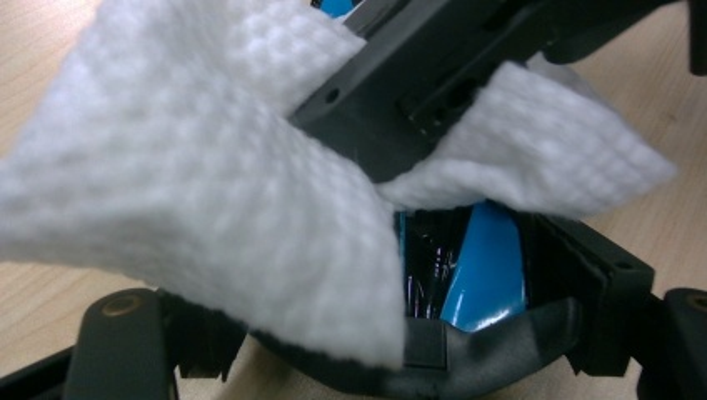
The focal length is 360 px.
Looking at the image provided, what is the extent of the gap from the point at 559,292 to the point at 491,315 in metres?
0.014

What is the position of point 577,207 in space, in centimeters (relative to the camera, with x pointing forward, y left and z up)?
(6.0, -3.7, -0.1)

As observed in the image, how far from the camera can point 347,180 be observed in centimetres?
6.4

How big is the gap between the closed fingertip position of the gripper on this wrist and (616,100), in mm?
108

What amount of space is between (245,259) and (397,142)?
0.033 meters

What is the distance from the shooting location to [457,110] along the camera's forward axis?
0.062 m

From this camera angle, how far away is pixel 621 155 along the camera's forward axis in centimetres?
5.6

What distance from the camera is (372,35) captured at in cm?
6.4

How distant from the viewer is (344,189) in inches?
2.45

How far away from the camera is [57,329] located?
0.097 m

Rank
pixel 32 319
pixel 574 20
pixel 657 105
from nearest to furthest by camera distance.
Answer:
pixel 574 20, pixel 32 319, pixel 657 105

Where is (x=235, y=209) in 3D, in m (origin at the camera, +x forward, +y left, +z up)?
(0.050, 0.016, -0.001)

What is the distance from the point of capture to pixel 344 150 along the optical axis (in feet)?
0.217

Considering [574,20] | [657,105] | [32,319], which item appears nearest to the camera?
[574,20]

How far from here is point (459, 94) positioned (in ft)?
0.203

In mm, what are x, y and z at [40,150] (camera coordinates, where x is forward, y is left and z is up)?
(44, 39, 6)

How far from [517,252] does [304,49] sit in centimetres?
5.5

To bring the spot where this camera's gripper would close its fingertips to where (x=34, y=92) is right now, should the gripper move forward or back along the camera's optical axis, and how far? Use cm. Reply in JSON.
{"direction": "forward", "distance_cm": 2.8}

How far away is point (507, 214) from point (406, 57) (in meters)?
0.043

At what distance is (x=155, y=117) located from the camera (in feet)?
0.155

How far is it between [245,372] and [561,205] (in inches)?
3.23

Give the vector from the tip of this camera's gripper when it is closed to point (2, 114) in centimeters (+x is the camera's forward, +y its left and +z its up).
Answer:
(2.2, 14.2, 4.0)

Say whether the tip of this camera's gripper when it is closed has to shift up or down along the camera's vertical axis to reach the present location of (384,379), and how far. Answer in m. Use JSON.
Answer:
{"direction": "down", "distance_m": 0.021}

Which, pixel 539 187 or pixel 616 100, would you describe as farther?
pixel 616 100

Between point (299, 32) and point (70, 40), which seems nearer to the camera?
point (299, 32)

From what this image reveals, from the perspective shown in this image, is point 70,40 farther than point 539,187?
Yes

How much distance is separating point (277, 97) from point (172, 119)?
0.020m
